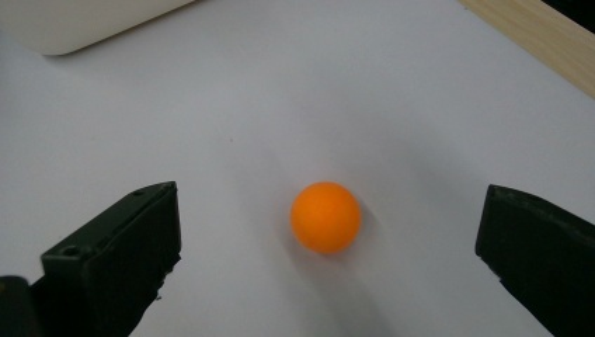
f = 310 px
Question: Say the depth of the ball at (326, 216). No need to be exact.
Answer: Depth: 0.16 m.

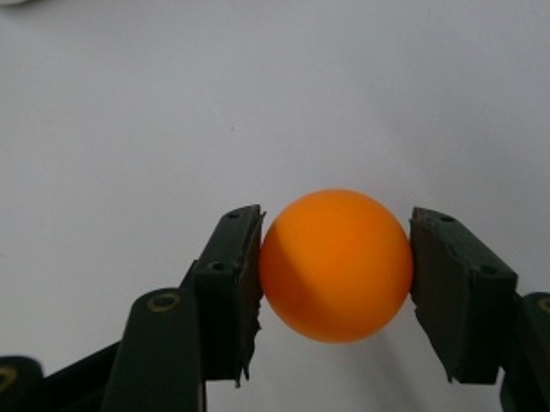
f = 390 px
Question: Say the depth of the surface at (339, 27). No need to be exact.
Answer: Depth: 0.20 m.

